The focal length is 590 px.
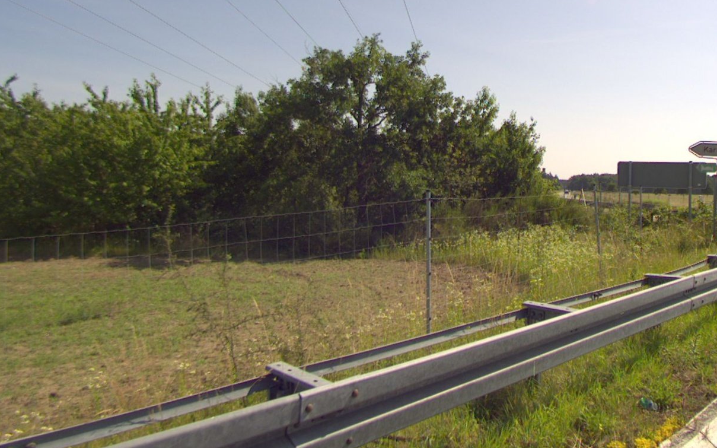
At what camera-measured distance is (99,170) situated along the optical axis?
22.3 meters

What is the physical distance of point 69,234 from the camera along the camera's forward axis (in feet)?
74.0

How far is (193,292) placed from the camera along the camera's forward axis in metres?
13.0

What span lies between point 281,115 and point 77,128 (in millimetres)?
7061

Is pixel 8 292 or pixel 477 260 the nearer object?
pixel 8 292

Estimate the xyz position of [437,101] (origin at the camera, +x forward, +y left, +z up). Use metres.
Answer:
(19.93, -2.76, 4.06)

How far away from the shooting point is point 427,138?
2326 cm

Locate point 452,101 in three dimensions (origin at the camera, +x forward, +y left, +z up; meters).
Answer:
(19.78, -3.23, 4.03)

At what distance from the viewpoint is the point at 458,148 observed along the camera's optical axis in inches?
960

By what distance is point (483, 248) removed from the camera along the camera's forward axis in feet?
56.1

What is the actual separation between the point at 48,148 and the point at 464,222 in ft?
46.4

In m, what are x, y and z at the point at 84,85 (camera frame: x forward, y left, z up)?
(20.60, 9.17, 4.51)

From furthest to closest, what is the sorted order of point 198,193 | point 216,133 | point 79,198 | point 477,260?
point 216,133 → point 198,193 → point 79,198 → point 477,260

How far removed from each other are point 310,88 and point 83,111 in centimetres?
802

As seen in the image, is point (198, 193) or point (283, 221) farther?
point (198, 193)

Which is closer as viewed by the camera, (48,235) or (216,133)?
(48,235)

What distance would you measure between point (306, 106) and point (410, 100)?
345 cm

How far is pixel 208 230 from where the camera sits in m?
22.3

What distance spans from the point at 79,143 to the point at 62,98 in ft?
20.1

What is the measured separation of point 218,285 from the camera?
45.6 feet

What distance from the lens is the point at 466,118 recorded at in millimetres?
23061

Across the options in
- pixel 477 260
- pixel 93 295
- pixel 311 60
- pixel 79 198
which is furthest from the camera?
pixel 311 60

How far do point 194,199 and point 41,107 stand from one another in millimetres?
5958
